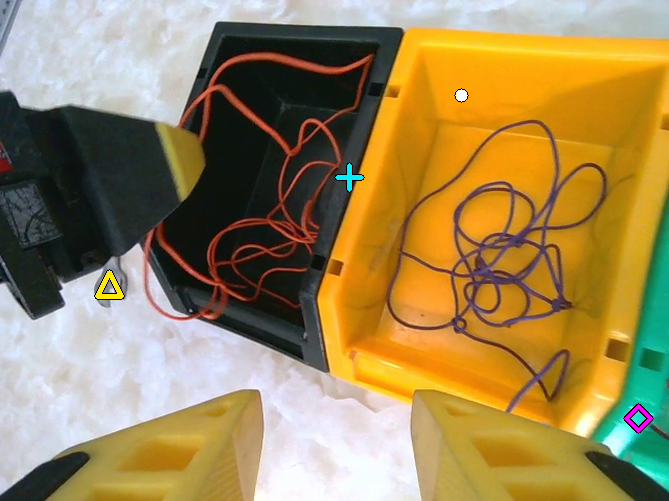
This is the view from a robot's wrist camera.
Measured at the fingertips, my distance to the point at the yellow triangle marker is 309 mm.
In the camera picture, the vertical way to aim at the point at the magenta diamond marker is down.
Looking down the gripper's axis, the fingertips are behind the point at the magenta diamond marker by 33 mm.
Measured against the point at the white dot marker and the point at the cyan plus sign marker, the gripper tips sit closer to the point at the cyan plus sign marker.
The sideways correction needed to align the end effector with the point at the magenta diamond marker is 105 mm to the right.
